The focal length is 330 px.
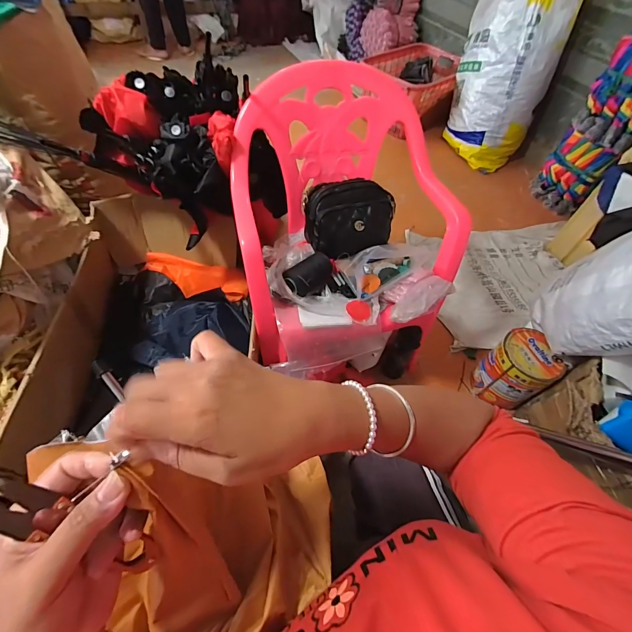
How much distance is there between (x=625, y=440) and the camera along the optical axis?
64.3 centimetres

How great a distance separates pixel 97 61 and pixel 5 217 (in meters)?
1.932

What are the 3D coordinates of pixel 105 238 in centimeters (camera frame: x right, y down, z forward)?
(-62.1, -22.9, 97.4)

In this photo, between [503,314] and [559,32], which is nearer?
[503,314]

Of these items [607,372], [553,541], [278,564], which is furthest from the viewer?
[607,372]

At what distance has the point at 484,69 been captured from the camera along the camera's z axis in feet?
4.894

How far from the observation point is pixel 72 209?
810 mm

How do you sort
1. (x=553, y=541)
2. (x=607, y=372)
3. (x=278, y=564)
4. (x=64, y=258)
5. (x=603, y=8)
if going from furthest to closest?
(x=603, y=8) > (x=64, y=258) > (x=607, y=372) > (x=278, y=564) > (x=553, y=541)

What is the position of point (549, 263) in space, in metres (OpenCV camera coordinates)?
(0.863, -0.196, 1.223)

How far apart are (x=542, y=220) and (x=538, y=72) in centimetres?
64.3

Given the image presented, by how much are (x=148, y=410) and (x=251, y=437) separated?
5.9 centimetres

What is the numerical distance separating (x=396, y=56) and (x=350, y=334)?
6.135ft

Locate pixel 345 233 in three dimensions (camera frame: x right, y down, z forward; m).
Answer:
(0.066, -0.185, 0.736)

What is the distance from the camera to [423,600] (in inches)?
8.41

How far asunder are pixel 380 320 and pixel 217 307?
0.549 m

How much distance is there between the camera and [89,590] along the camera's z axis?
0.197 metres

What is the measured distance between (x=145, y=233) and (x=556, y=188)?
162.3cm

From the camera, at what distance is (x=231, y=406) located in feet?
0.635

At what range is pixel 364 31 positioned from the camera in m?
2.027

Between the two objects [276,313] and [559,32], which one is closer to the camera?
[276,313]

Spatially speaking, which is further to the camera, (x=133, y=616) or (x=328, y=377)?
(x=328, y=377)

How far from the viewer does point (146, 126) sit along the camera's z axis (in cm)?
69.1

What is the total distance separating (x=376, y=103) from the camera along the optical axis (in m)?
0.724
